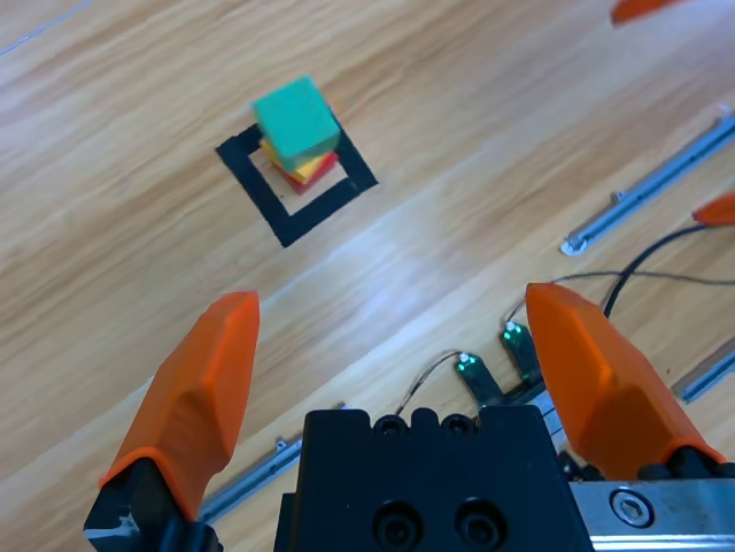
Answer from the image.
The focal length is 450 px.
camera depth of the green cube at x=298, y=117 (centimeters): 29.2
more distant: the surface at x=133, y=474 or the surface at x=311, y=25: surface at x=311, y=25
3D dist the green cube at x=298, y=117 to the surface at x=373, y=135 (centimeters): 12.4
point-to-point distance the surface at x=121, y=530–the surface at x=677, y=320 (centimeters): 51.5
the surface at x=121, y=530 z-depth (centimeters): 7.0
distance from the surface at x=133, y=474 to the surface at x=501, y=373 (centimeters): 39.2
